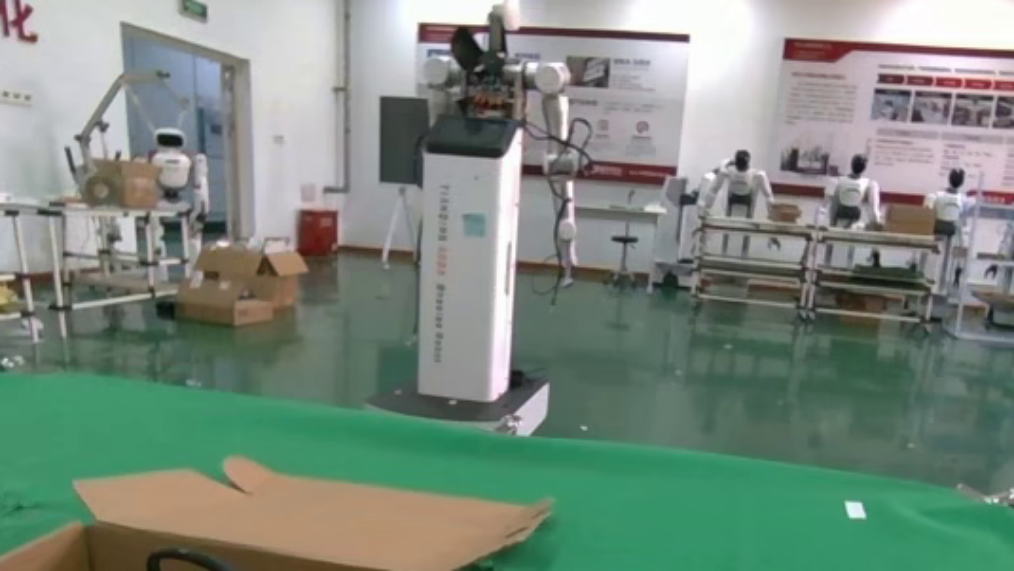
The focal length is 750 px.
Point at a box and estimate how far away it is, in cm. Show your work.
Pixel: (905, 221)
Opposite edges: (885, 217), (932, 221)
Apparent span = sqrt((932 - 885)^2 + (221 - 217)^2) = 47 px
Actual span: about 37.3 cm
Distance = focal length * actual span / apparent span = 750 * 37.3 / 47 = 595.2 cm
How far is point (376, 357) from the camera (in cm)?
408.1
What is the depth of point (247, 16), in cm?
587.1
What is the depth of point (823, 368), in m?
4.518
